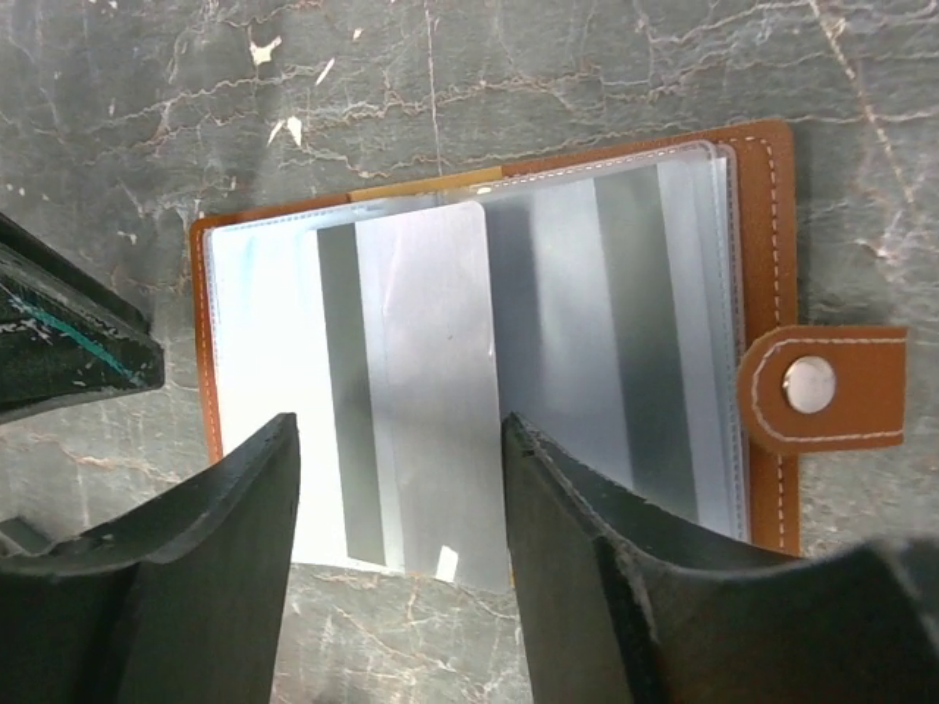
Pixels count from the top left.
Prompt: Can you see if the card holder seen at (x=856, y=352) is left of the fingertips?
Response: no

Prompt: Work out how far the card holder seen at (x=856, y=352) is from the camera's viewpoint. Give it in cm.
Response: 11.1cm

